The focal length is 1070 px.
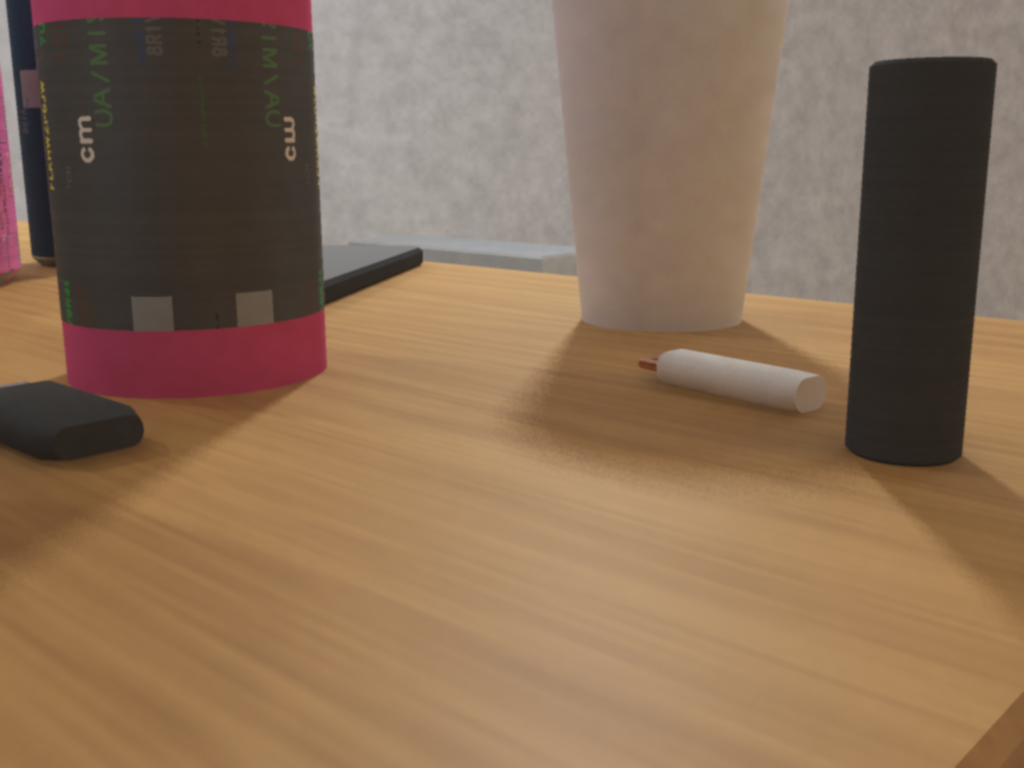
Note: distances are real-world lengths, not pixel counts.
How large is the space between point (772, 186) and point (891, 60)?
3423mm

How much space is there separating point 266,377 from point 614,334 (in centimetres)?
11.0

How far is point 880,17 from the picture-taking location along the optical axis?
3.501 meters

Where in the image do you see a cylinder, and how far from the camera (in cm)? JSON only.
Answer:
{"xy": [918, 257], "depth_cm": 17.4}

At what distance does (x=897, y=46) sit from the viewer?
3.553 metres

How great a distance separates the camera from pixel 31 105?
472 millimetres

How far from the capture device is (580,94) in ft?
1.007

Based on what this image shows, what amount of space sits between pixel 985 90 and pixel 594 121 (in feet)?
0.484

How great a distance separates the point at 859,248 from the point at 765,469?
0.135ft

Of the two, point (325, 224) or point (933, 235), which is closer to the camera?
point (933, 235)

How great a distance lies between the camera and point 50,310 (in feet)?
1.188

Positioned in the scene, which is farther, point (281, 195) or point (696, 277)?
point (696, 277)

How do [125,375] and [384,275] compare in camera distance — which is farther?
[384,275]

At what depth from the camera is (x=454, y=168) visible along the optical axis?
2993mm

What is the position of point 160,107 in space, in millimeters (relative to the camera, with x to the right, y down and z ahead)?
(-72, -57, 221)

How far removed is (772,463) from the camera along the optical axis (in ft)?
0.605

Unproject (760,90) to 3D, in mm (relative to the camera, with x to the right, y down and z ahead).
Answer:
(70, -83, 302)

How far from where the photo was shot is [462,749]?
98 millimetres
